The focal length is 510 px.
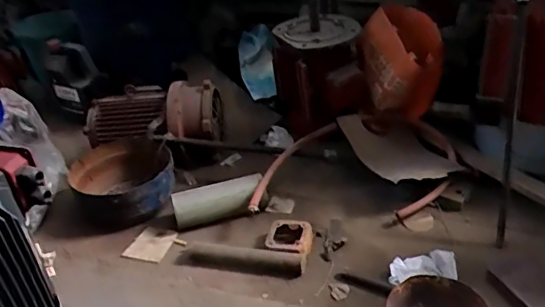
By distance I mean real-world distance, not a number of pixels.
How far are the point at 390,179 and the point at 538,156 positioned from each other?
1.187 feet

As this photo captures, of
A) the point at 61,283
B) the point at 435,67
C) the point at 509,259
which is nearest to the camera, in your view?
the point at 509,259

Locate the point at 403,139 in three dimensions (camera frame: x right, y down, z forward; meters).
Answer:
(0.354, -0.037, 1.392)

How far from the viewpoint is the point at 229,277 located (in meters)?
1.156

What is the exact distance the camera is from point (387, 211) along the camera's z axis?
4.122 ft

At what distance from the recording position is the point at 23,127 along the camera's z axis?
4.379 ft

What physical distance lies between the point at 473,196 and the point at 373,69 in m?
0.417

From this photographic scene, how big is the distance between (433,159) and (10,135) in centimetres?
108.3

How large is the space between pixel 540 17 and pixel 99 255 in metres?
1.154

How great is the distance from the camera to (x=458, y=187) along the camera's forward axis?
4.101ft

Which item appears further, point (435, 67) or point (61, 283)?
point (435, 67)

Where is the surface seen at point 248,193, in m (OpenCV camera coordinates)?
(-0.059, 0.099, 1.279)

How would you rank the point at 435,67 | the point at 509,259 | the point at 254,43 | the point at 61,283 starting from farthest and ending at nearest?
the point at 254,43 → the point at 435,67 → the point at 61,283 → the point at 509,259

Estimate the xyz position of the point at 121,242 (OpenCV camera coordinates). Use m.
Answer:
(-0.372, 0.219, 1.263)

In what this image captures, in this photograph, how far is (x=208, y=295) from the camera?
3.551ft

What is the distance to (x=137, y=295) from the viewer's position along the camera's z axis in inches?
45.15

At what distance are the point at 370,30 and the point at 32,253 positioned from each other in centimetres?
102.1

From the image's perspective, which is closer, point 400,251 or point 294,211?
point 400,251

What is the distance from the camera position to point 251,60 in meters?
1.759

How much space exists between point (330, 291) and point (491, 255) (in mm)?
356

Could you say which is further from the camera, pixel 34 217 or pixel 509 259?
pixel 34 217

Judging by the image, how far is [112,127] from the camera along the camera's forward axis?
5.463 feet

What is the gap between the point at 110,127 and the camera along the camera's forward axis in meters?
1.668
